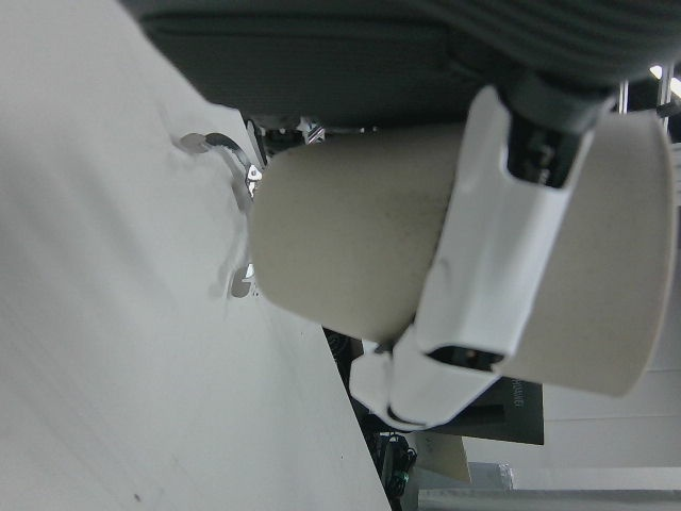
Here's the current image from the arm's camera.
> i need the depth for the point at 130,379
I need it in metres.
0.353 m.
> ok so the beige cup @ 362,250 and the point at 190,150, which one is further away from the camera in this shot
The point at 190,150.
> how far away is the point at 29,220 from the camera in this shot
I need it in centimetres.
28.9 cm.
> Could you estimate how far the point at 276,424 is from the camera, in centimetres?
57.2 cm.
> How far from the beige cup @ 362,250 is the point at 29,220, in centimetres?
26.3 cm.
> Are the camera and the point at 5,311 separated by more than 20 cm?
Yes.
